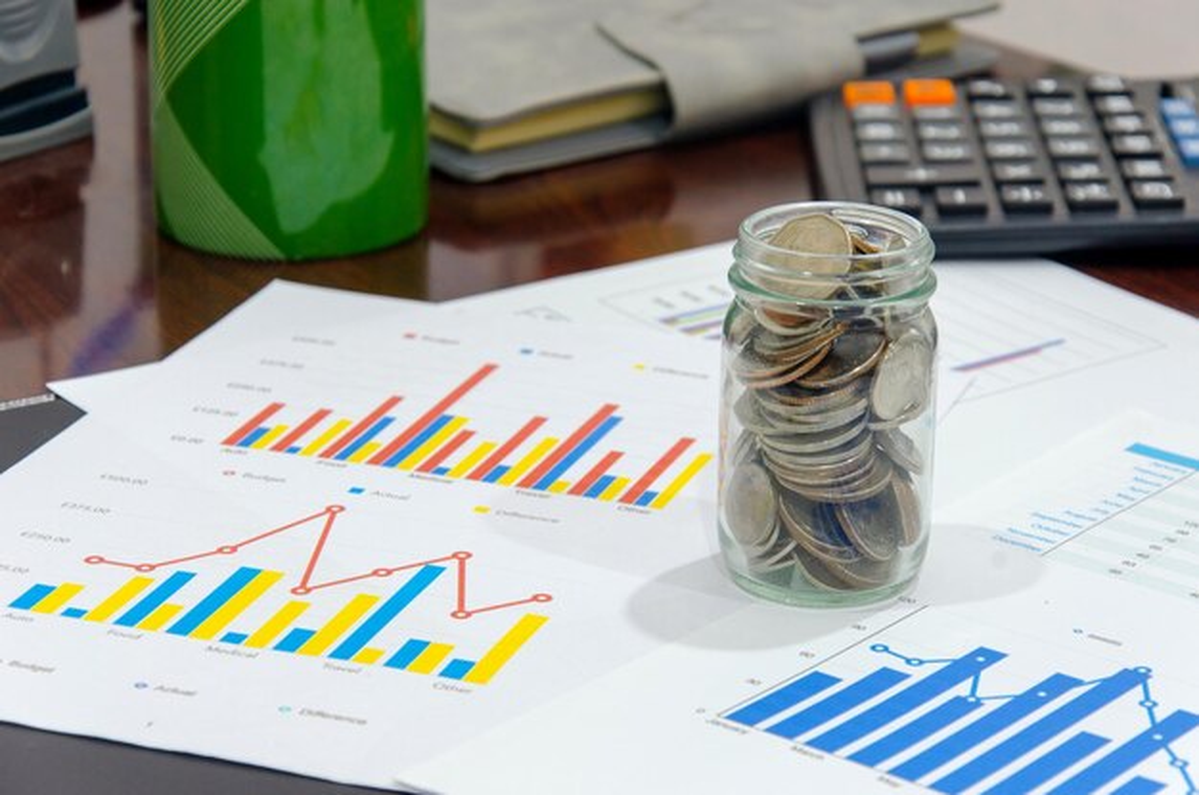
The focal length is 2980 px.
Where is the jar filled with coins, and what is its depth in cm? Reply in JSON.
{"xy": [828, 405], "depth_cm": 90.9}
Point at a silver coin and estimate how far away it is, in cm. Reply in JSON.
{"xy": [903, 378], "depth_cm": 92.0}
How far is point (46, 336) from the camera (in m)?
1.133
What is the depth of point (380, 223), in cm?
122.0
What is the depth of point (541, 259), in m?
1.233
